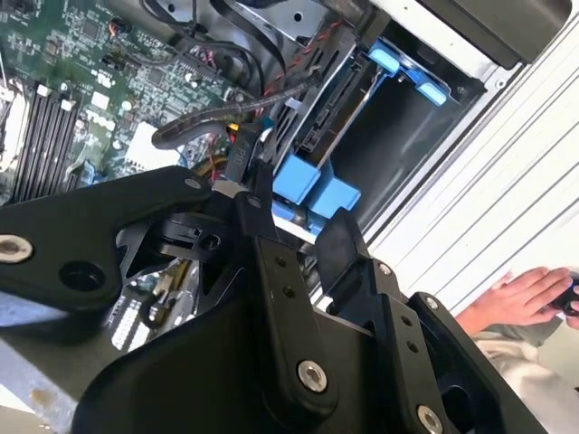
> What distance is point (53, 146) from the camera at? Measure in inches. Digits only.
13.4
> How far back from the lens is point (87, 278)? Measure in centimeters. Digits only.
6.9
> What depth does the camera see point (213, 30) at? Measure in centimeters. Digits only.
30.3
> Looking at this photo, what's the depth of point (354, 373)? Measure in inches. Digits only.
3.2
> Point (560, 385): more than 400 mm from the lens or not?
yes
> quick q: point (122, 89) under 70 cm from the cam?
yes
